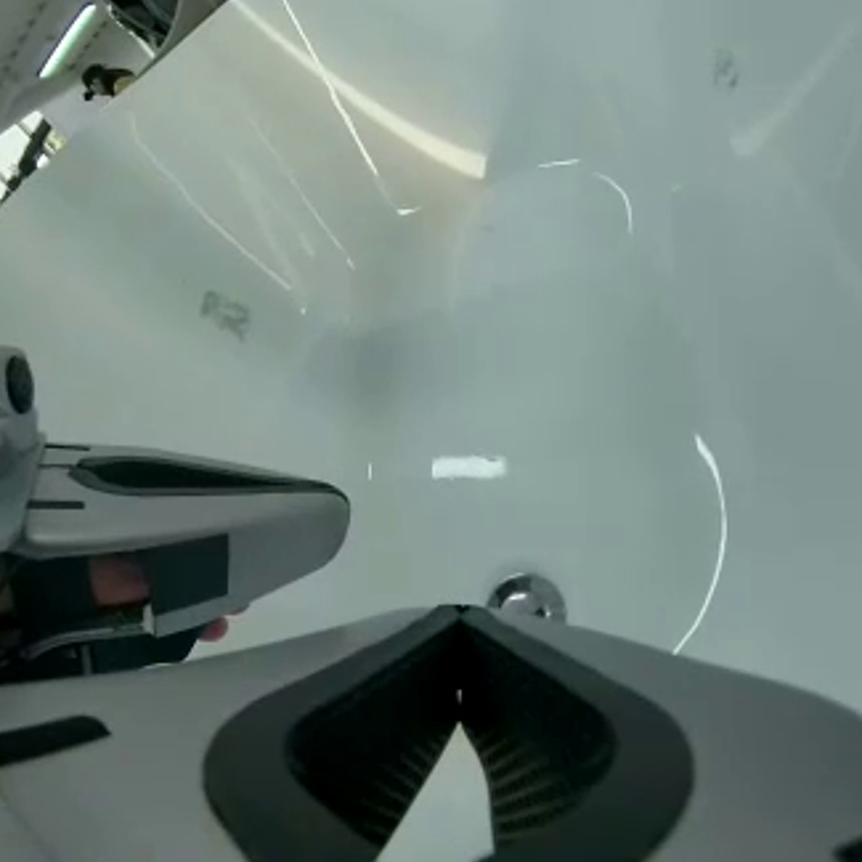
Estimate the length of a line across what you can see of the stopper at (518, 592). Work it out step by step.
Actual size ≈ 5.8 cm
Endpoints: (493, 589), (564, 600)
Apparent size = √((564 − 493)² + (600 − 589)²) = 72 px
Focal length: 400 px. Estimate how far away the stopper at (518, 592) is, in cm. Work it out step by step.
Distance = focal length × actual size ÷ apparent size = 400 × 5.8 ÷ 72 = 32.2 cm
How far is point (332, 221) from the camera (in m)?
0.57
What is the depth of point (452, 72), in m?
0.57
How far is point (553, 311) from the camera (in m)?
0.43
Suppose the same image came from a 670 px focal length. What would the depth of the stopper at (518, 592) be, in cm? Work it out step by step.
Distance = focal length × actual size ÷ apparent size = 670 × 5.8 ÷ 72 = 54.0 cm
